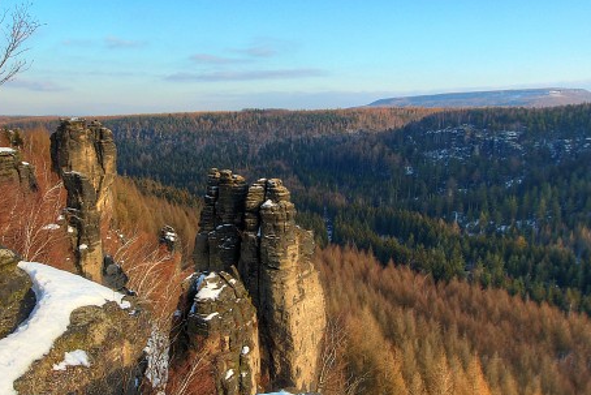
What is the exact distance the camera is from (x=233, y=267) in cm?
2357

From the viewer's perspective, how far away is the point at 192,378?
15281 mm

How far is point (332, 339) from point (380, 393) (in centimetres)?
528

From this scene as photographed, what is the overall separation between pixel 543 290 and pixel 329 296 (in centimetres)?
3988

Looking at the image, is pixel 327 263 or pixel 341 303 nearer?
pixel 341 303

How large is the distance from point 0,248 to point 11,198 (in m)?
20.1

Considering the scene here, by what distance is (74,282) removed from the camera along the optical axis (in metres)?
9.86

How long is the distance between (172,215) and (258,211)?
2166 inches

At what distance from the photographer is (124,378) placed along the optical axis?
28.7 ft

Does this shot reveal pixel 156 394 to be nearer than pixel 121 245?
Yes

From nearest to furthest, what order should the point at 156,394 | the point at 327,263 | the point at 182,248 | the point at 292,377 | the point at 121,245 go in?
the point at 156,394 → the point at 292,377 → the point at 121,245 → the point at 182,248 → the point at 327,263

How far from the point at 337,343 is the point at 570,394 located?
2279 cm

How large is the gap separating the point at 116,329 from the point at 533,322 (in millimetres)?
64070

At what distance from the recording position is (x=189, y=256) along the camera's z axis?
57754 mm

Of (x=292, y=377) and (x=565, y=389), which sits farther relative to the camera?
(x=565, y=389)

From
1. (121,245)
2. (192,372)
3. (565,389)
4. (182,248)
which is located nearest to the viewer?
(192,372)

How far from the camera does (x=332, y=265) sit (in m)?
73.2

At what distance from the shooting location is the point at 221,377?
1691cm

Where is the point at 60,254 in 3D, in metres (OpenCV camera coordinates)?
(-13.28, 3.27, 23.66)

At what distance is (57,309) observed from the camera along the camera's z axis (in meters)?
8.59

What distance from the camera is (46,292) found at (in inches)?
355

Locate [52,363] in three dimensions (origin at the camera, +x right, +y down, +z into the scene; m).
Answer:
(-4.45, 3.04, 7.55)

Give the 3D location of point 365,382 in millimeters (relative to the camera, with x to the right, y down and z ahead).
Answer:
(4853, 14109, 35191)
